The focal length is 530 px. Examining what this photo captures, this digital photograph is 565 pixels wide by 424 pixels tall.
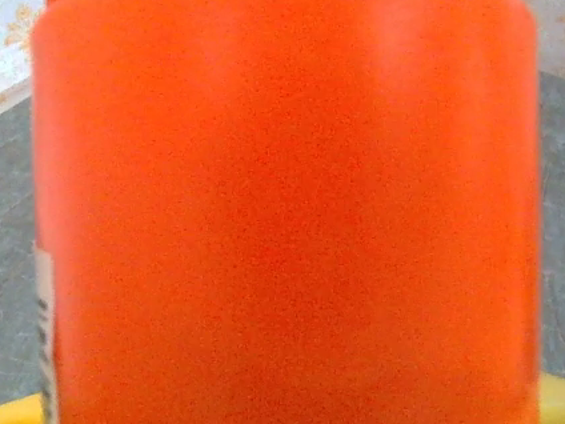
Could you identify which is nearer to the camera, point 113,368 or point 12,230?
point 113,368

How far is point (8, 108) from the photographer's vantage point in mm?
509

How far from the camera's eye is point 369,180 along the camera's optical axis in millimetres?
46

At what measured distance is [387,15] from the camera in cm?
4.4

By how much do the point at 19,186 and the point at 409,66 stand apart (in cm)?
45.6

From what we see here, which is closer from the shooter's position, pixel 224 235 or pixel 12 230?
pixel 224 235

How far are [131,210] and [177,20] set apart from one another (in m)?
0.017

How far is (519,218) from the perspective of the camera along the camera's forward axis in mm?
53

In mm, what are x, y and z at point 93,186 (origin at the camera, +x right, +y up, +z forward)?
(-18, 3, 50)

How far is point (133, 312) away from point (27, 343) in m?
0.340

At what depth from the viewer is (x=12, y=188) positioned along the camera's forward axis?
436 millimetres

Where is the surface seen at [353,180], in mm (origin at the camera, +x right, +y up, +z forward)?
(6, 3, 46)

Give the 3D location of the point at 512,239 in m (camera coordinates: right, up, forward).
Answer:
(0.023, -0.003, 0.053)

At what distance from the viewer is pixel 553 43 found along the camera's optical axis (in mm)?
616

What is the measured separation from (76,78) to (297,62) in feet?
0.073

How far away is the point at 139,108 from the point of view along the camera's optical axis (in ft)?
0.154

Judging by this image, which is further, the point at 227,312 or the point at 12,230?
the point at 12,230

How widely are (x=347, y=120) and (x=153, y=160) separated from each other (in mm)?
18

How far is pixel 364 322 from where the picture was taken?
48mm

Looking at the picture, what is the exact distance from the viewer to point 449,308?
4.9cm
